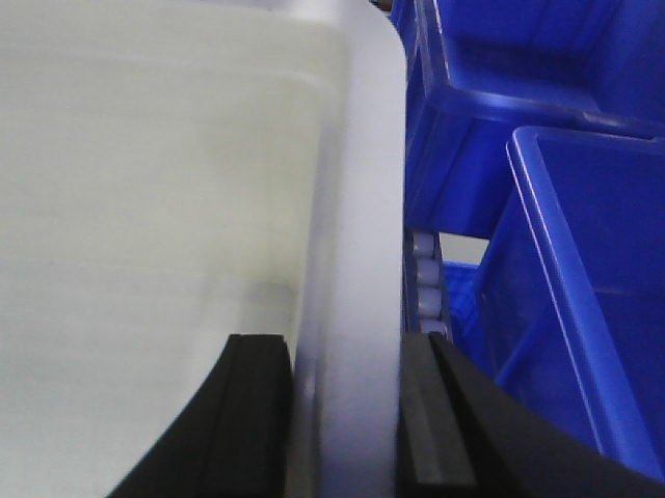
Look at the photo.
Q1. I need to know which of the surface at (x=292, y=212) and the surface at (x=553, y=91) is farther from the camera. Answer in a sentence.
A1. My answer is the surface at (x=553, y=91).

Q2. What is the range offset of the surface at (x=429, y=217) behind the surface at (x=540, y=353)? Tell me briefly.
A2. 6.8 inches, approximately.

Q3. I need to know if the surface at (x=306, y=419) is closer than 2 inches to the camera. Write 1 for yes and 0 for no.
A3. 0

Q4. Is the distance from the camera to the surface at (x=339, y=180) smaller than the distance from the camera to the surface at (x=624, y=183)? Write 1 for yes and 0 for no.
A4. 1

